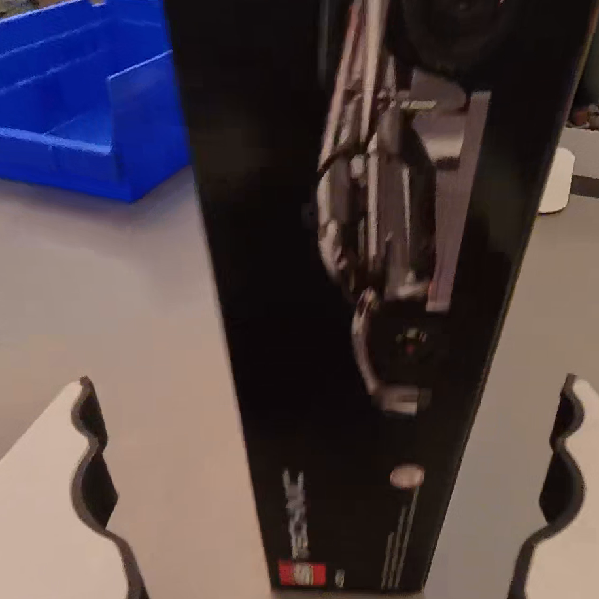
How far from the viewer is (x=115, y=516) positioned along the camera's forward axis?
0.830 ft

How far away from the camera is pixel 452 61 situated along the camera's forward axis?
98 millimetres

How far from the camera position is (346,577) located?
0.202m

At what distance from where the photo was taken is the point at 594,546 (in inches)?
2.76

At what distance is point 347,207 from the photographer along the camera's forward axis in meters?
0.113

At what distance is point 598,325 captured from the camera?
1.211ft

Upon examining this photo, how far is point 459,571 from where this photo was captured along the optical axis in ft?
0.724

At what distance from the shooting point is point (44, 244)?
18.67 inches

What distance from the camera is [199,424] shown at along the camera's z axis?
30.2 cm
